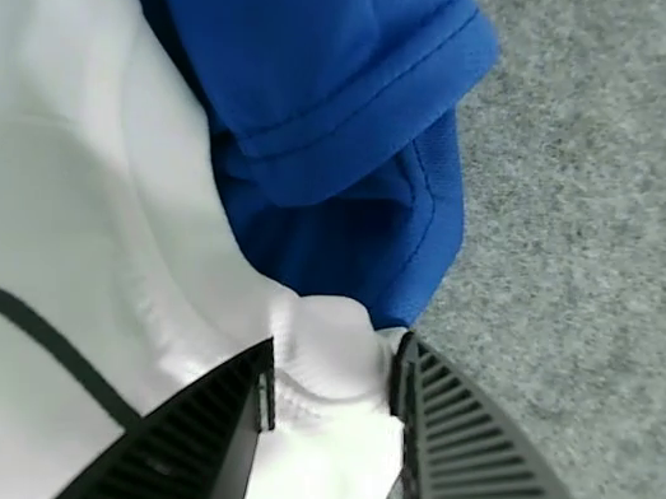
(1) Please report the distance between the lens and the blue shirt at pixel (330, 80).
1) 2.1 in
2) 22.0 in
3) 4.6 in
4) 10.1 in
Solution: 3) 4.6 in
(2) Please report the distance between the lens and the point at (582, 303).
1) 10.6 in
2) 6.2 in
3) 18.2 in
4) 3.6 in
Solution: 2) 6.2 in
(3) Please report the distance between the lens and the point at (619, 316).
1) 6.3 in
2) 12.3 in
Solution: 1) 6.3 in
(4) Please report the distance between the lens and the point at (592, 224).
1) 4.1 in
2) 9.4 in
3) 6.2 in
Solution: 3) 6.2 in
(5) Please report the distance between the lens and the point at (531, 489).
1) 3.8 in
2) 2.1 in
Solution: 1) 3.8 in
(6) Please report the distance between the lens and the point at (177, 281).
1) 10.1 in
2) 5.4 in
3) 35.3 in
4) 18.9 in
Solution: 2) 5.4 in
